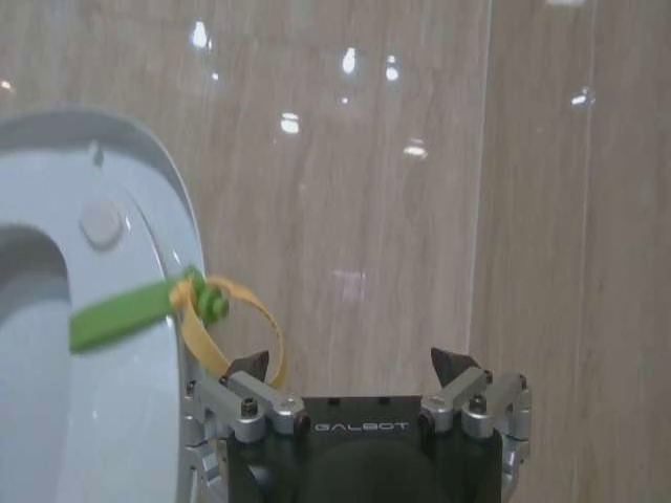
farther item, the spot at pixel 188,36 vs the lid at 126,252: The spot at pixel 188,36.
camera range to the spot at pixel 31,172: 27.5 centimeters.
farther item, the spot at pixel 100,401 vs the spot at pixel 464,89: The spot at pixel 464,89.
depth order the spot at pixel 172,408 vs the spot at pixel 309,208 - farther: The spot at pixel 309,208.
